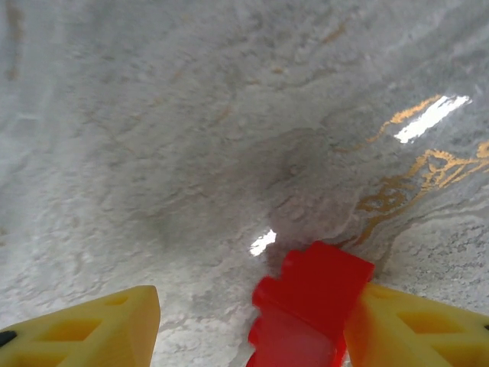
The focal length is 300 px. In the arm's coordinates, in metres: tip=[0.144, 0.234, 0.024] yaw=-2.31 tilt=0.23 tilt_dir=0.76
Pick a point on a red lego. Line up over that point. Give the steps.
Red lego: pixel (313, 306)
Where the gripper would land: (257, 268)
Gap right in the image ≈ 0.019 m
Gap up in the image ≈ 0.005 m (measured in the arm's xy plane; from this camera angle, the point appears below the landing spot)
Image right, in the arm's axes = (cos(yaw), sin(yaw)) = (cos(-2.31), sin(-2.31)) = (-0.674, -0.739)
Image up, in the arm's axes = (-sin(yaw), cos(yaw)) = (0.739, -0.674)
Move = gap right × image right + gap up × image up = 0.019 × (-0.674, -0.739) + 0.005 × (0.739, -0.674) = (-0.009, -0.017) m
New position = tip + move = (0.144, 0.234) + (-0.009, -0.017) = (0.135, 0.217) m
Length of the move = √((-0.009)² + (-0.017)²) = 0.019 m
Lined up before the move (within 0.02 m)? 0.019 < 0.02, so yes
